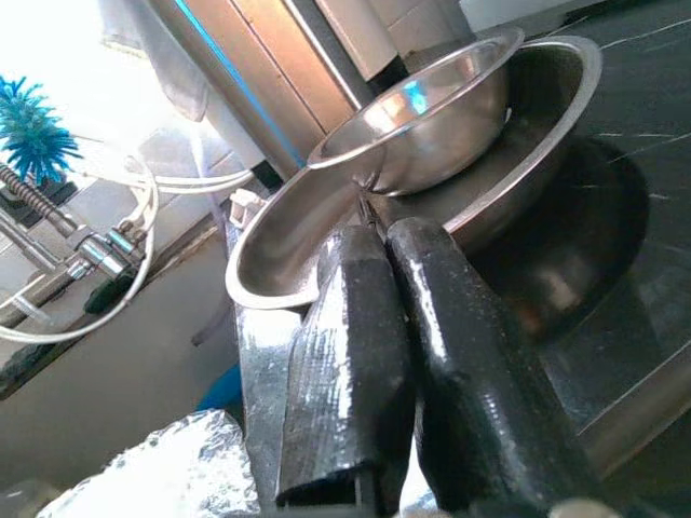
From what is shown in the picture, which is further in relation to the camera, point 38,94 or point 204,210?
point 204,210

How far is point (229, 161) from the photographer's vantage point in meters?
0.533

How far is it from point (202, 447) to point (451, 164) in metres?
0.147

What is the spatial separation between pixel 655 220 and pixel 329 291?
11.1 centimetres

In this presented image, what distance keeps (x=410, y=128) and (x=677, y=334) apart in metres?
0.112

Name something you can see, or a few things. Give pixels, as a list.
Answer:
- handle [367, 208]
- bowl [421, 113]

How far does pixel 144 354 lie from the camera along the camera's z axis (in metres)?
0.545

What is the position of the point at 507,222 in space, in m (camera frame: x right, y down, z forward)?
(0.053, -0.010, 0.140)

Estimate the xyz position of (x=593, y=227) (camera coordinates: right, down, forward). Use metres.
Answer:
(0.080, -0.009, 0.138)

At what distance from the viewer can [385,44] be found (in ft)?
1.385

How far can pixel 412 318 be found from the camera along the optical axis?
0.211 ft

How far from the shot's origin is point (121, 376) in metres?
0.545

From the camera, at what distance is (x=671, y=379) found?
0.311 ft

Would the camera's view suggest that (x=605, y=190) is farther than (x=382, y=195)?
No

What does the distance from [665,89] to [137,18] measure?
39.6cm

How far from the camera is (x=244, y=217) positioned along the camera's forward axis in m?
0.371

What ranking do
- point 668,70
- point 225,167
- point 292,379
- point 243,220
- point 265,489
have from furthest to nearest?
point 225,167 > point 243,220 > point 668,70 > point 265,489 > point 292,379

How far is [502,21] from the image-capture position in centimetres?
42.9
